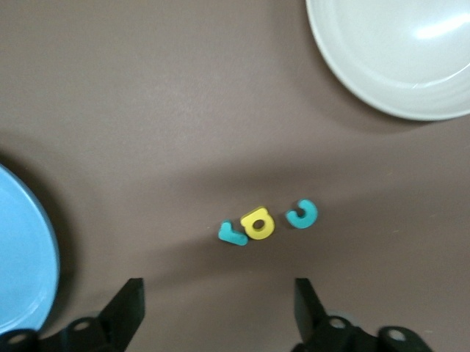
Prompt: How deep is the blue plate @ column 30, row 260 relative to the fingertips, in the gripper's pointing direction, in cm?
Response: Around 7.8 cm to go.

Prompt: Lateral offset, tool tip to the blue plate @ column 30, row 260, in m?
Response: 0.168 m left.

